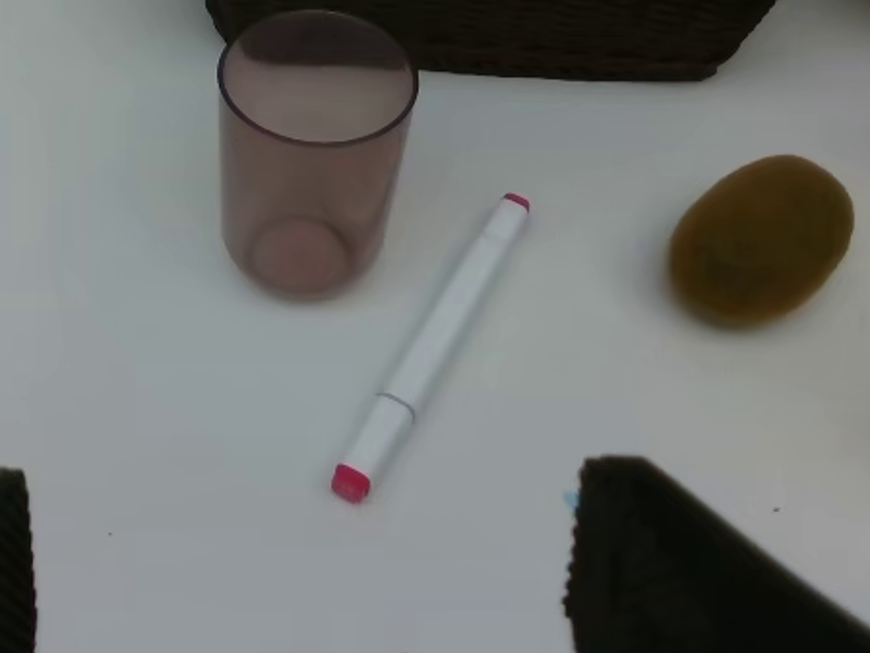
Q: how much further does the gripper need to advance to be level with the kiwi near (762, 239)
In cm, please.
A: 31.5 cm.
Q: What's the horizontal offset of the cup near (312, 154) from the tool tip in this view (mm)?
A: 13 mm to the right.
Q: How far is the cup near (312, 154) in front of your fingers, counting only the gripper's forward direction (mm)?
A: 270 mm.
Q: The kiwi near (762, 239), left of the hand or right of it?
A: Right.
